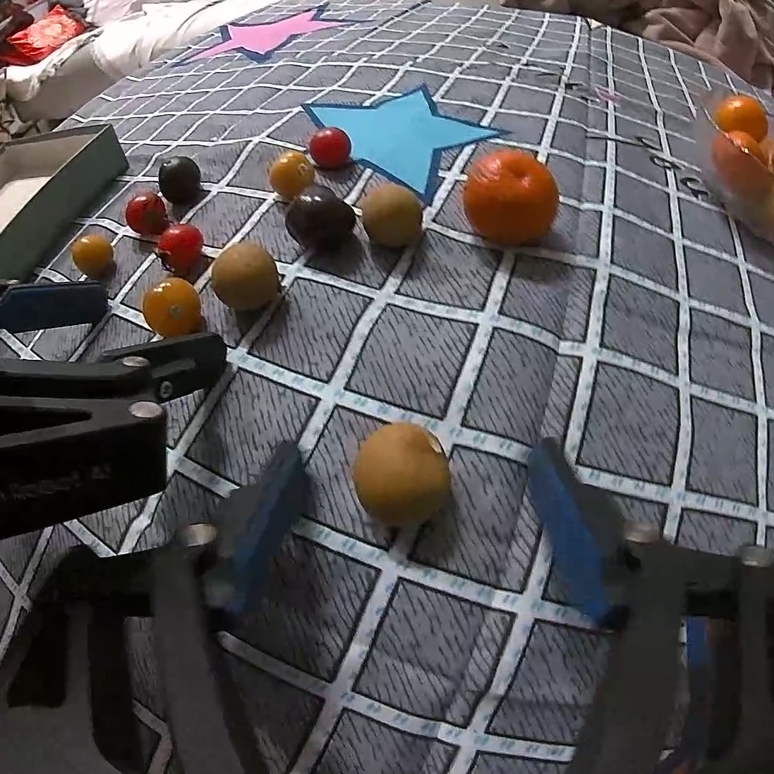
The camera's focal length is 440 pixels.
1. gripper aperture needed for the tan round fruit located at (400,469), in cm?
2.4 centimetres
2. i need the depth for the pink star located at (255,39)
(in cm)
38.4 centimetres
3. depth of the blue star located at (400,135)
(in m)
0.228 metres
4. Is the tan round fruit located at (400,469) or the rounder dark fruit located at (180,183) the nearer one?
the tan round fruit
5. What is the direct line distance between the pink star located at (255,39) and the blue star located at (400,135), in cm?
32.3 centimetres
